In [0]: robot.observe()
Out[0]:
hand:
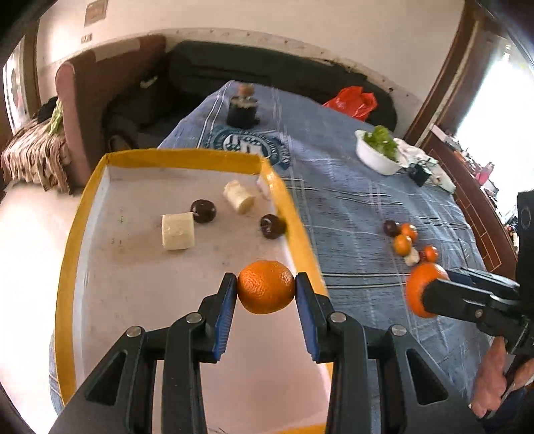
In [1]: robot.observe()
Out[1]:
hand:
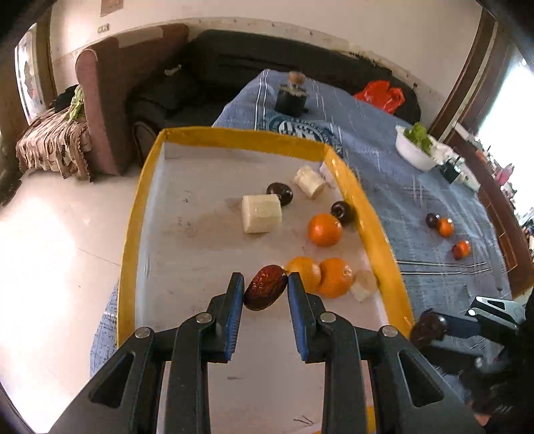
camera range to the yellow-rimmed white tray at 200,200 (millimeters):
205
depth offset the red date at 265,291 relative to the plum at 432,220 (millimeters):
-166
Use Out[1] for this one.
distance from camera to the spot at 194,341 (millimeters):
63
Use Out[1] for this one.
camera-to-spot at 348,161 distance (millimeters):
325
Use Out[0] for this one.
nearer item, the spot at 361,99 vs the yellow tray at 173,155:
yellow tray at 173,155
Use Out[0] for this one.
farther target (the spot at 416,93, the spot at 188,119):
spot at 416,93
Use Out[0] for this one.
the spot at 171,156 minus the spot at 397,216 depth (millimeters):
-94
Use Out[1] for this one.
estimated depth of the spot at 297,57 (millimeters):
1081
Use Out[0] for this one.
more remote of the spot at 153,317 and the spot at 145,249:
spot at 145,249
